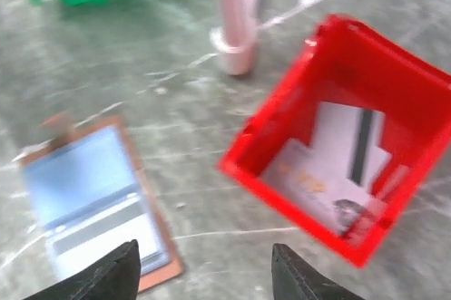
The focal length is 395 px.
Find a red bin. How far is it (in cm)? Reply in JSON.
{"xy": [281, 97], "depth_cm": 27.7}
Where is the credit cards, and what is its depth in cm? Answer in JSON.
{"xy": [335, 147], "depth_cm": 34.1}
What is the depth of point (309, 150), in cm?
34.3
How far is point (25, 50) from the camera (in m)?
0.392
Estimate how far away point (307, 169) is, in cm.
34.1
